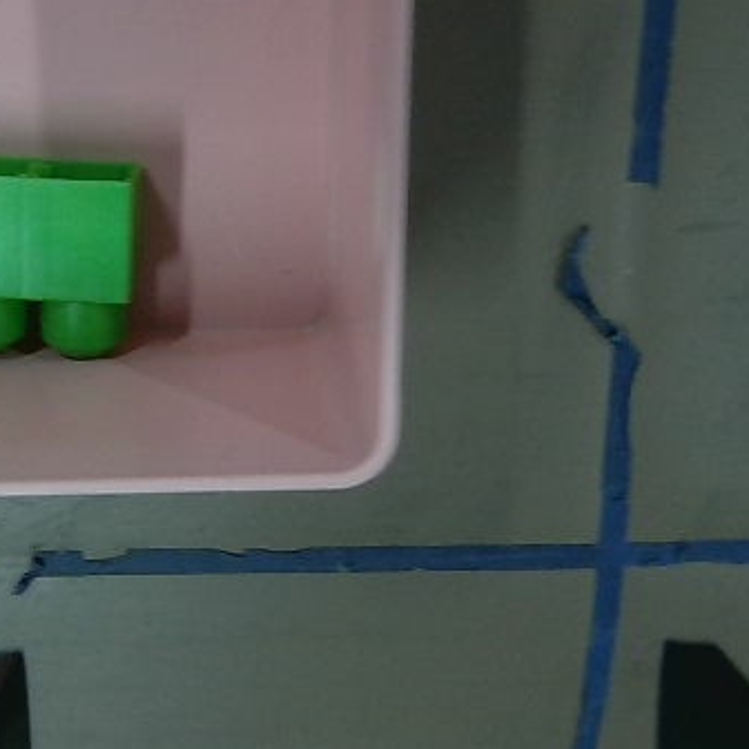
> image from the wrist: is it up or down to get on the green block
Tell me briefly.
Needs to go up.
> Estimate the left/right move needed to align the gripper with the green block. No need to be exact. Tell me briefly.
Maybe 8 centimeters to the left.
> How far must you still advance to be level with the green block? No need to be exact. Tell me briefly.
Roughly 16 centimeters.
